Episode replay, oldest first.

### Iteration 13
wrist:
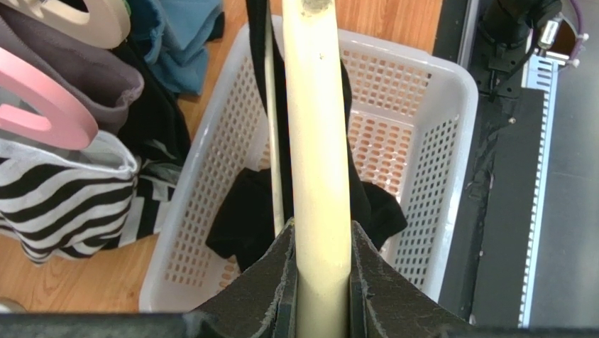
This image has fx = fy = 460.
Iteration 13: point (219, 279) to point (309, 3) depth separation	42.4 centimeters.

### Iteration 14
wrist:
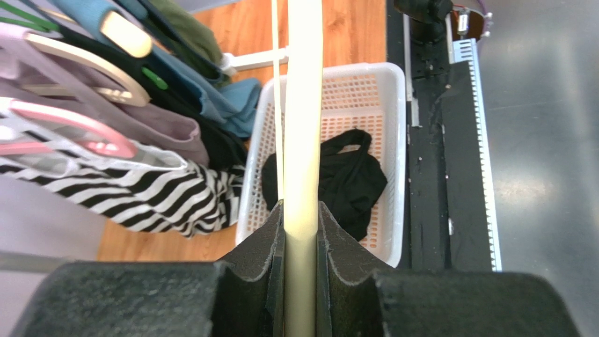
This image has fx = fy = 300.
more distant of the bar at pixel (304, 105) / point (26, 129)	Point (26, 129).
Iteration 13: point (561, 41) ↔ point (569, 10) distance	5.2 centimeters.
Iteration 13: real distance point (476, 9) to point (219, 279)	49.0 centimeters.
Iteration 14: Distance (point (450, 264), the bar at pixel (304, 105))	46.3 centimeters.
